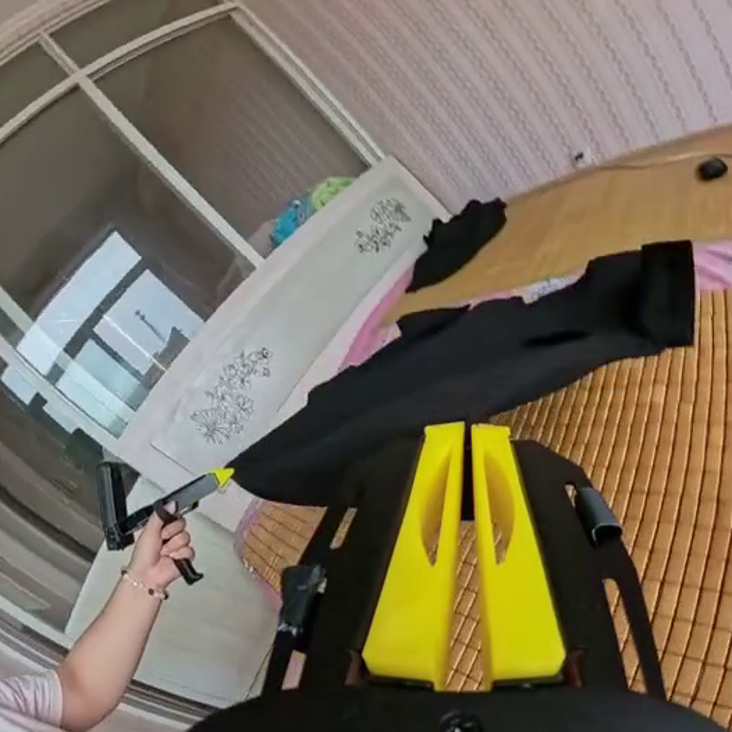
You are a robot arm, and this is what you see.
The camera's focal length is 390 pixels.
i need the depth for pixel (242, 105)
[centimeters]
around 163 centimeters

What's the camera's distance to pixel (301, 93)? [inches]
around 66 inches

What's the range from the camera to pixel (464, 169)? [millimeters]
around 1616 millimeters

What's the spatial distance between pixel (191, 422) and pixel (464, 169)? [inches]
around 59 inches

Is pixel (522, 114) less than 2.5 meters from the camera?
yes

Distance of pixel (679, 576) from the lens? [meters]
around 0.27 meters

